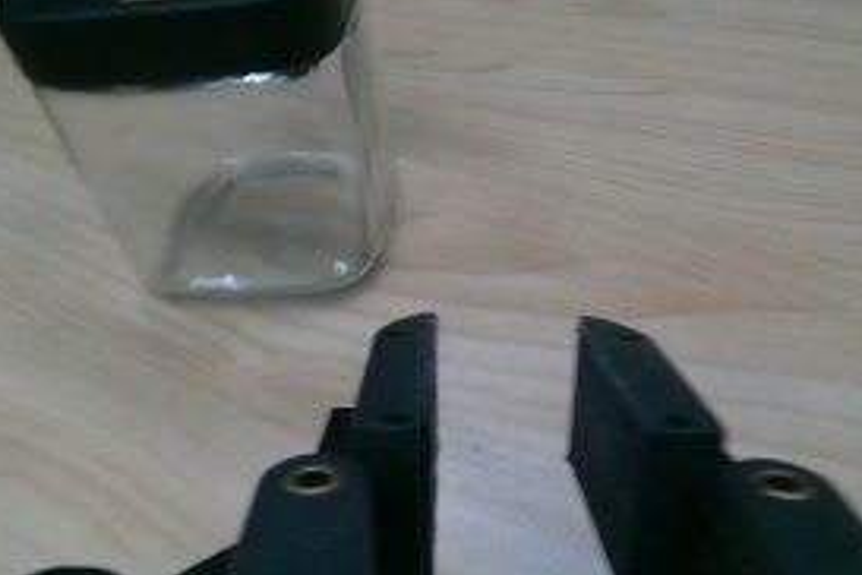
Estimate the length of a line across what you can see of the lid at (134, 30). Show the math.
Physical size ≈ 6.9 cm
Edge pixels: (1, 30), (348, 30)
Apparent size = 348 − 1 = 347 px
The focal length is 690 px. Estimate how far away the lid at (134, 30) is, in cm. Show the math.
Distance = focal length × physical size / apparent size = 690 × 6.9 / 347 = 13.7 cm
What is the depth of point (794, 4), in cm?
28.6
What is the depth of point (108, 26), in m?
0.134
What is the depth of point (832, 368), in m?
0.164
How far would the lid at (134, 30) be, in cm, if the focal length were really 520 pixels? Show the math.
Distance = focal length × physical size / apparent size = 520 × 6.9 / 347 = 10.3 cm
